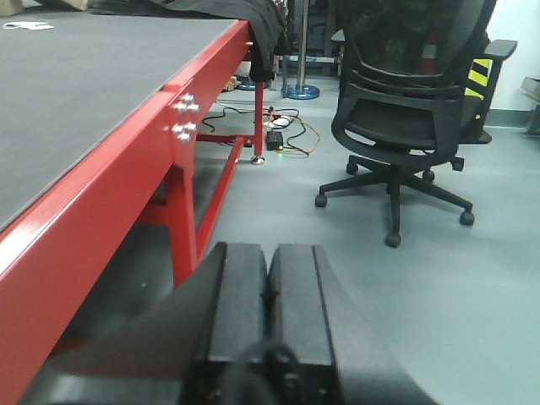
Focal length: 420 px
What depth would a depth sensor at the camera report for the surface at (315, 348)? 7.7 cm.
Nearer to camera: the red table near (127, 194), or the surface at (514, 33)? The red table near (127, 194).
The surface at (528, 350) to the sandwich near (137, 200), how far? No sandwich visible.
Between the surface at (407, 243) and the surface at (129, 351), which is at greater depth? The surface at (407, 243).
